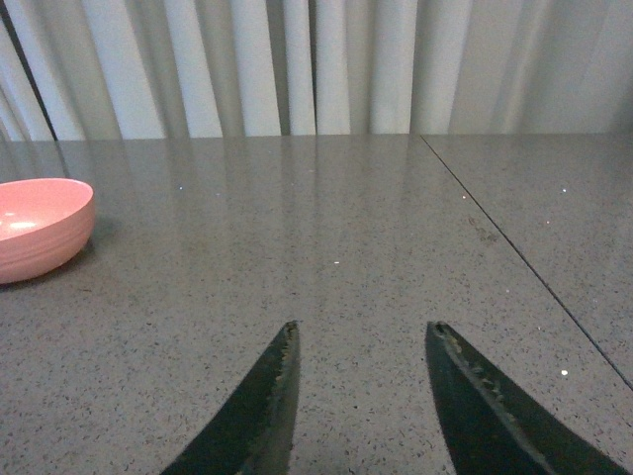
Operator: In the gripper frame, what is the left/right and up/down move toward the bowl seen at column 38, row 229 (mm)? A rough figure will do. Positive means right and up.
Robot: (-224, -72)
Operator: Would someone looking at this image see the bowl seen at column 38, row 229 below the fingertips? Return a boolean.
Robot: false
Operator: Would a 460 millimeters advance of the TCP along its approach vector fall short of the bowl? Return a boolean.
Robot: false
